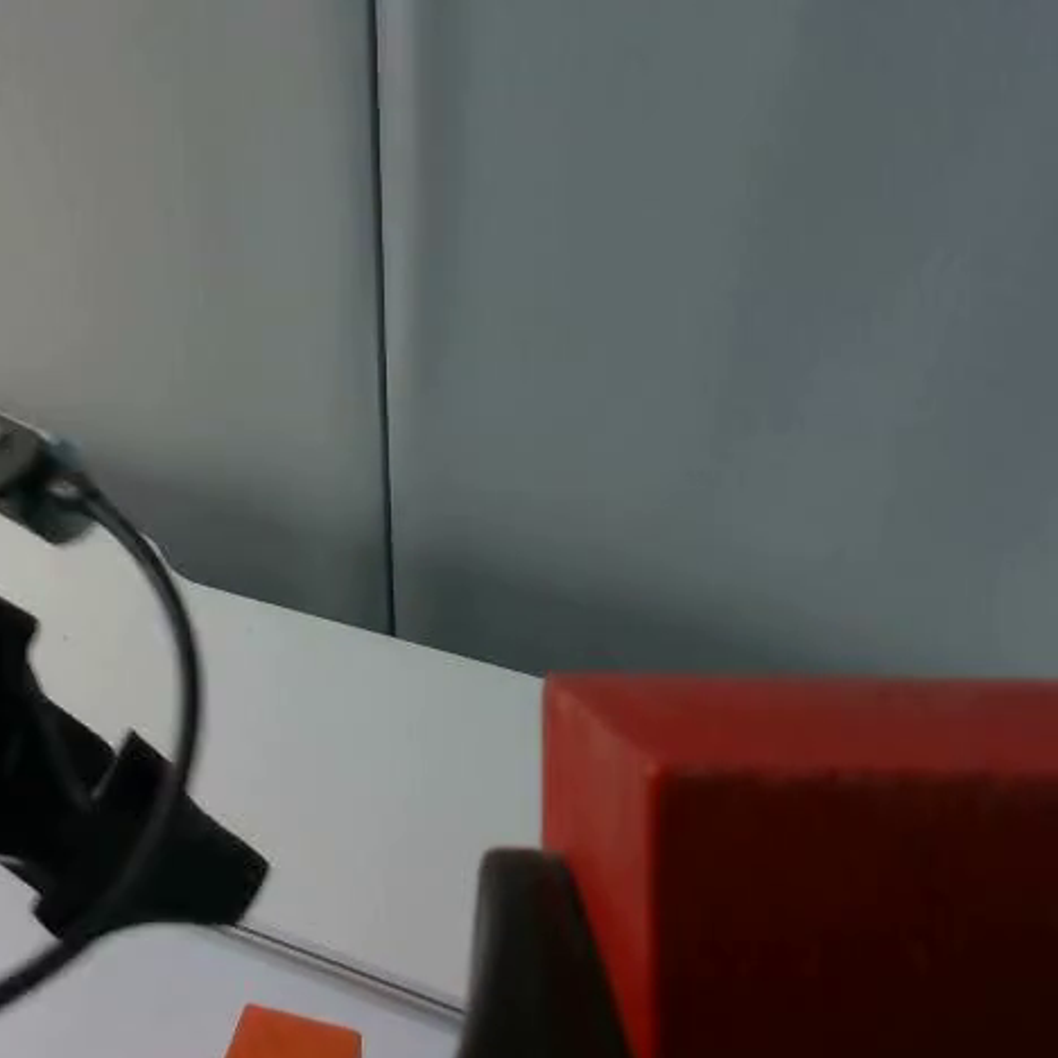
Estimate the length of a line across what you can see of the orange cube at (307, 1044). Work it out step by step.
Real size ≈ 5.2 cm
Edges: (229, 1044), (362, 1044)
Size in pixels = 362 − 229 = 133 px
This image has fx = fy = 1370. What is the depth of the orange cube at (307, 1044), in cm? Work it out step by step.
Distance = focal length × real size / size in pixels = 1370 × 5.2 / 133 = 53.6 cm
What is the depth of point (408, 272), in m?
0.68
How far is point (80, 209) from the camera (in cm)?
74.2
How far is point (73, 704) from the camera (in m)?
0.76
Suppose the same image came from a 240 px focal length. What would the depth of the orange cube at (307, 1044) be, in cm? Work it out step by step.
Distance = focal length × real size / size in pixels = 240 × 5.2 / 133 = 9.4 cm
